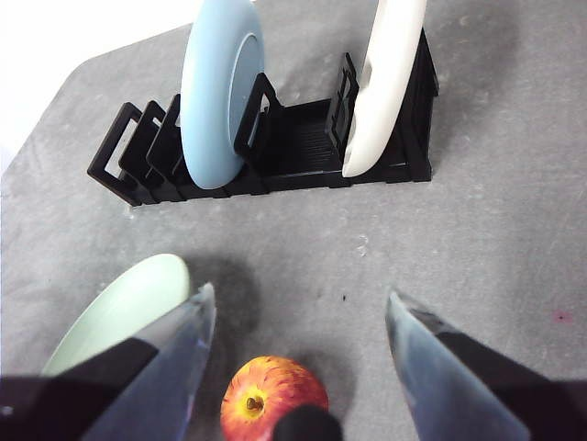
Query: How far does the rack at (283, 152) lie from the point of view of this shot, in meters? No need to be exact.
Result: 0.48 meters.
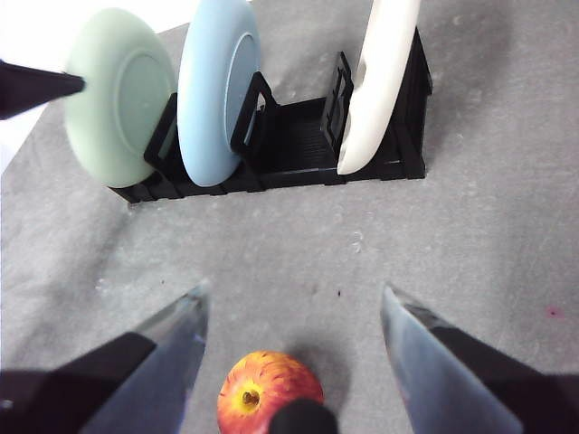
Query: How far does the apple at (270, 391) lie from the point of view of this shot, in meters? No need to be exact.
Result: 0.27 meters.
